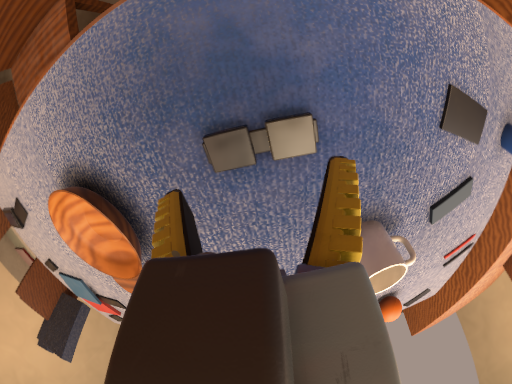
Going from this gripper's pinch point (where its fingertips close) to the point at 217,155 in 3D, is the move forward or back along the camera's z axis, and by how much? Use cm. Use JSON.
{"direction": "forward", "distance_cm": 6.6}

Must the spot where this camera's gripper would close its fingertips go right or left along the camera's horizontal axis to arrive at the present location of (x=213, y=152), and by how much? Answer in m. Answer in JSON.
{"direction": "left", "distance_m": 0.045}

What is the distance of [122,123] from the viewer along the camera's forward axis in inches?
7.76

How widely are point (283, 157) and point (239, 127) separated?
0.06 meters

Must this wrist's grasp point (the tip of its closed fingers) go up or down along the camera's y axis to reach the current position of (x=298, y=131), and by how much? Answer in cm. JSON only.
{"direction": "up", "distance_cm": 6.0}

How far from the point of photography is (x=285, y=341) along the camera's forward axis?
0.082 ft

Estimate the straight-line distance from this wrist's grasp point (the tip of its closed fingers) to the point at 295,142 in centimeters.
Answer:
8.7

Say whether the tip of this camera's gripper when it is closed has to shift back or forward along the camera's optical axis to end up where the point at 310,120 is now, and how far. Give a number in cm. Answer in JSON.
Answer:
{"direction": "forward", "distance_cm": 4.3}

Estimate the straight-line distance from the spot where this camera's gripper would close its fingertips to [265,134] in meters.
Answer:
0.09

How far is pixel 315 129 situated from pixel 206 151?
0.12m

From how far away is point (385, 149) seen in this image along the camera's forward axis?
0.702ft

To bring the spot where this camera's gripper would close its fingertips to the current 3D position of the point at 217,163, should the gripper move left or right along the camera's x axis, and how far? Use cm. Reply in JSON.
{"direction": "left", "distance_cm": 4.2}

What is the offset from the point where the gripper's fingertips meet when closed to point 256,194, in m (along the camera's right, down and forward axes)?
(0.002, 0.005, 0.113)

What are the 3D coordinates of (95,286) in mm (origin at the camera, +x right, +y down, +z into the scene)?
(-597, 352, 498)

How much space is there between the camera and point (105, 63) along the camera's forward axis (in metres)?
0.15

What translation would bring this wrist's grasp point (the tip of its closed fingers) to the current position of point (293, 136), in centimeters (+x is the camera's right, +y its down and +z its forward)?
(4.0, -5.5, 5.3)

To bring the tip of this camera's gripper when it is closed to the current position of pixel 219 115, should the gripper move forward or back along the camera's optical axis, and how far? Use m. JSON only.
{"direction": "forward", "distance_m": 0.056}

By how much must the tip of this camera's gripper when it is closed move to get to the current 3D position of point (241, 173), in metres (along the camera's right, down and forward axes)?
(-0.017, -0.020, 0.096)

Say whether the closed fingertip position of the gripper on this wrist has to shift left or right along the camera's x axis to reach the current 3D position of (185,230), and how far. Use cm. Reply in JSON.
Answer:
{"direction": "left", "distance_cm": 3.7}

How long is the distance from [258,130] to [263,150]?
24 millimetres
